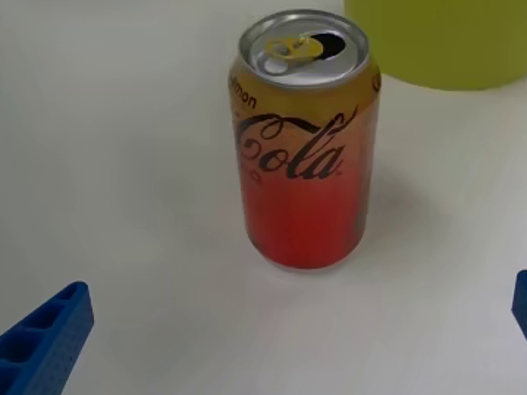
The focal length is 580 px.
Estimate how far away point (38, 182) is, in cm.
34.7
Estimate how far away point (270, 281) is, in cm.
30.3
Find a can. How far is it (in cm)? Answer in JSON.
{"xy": [304, 106], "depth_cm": 22.5}
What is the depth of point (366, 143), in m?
0.255
